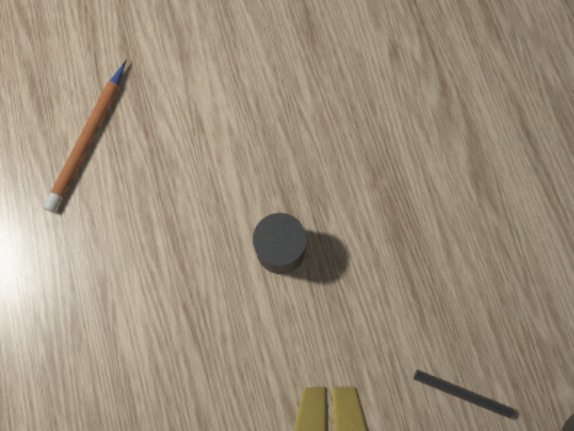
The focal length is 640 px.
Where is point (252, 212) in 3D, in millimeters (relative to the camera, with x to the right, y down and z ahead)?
(-24, -2, 448)

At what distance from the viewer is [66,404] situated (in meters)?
0.42

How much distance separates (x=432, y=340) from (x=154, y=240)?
0.650 ft

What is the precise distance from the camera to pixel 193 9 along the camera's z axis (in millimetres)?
488

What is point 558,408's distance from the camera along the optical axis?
41.4 cm

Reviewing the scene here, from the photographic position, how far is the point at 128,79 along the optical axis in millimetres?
475

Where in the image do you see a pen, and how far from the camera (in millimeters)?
(83, 141), 453 millimeters

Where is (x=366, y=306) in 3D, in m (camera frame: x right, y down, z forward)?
(0.053, 0.061, 0.431)

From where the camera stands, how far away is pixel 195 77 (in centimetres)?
47.4

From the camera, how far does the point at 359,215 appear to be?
1.465 feet

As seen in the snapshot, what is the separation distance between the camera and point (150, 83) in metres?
0.47

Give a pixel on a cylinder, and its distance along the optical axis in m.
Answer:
(279,243), 0.406 m

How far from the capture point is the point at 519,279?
17.08 inches

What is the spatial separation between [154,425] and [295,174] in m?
0.19
